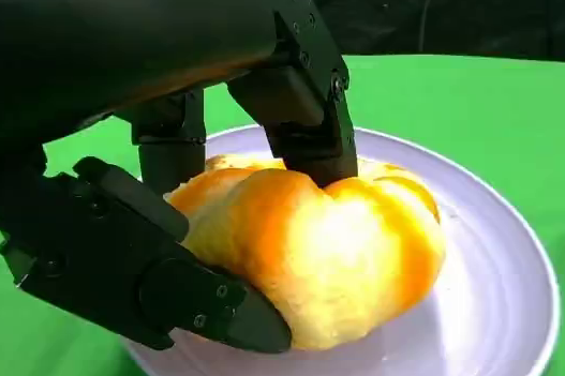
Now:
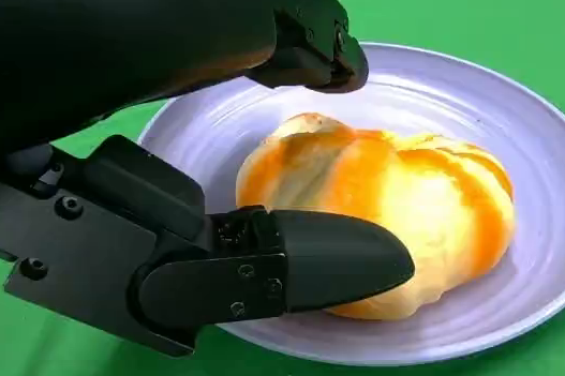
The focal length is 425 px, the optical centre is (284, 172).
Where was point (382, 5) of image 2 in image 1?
[376, 87]
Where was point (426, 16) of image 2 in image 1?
[415, 103]
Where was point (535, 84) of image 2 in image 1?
[506, 185]
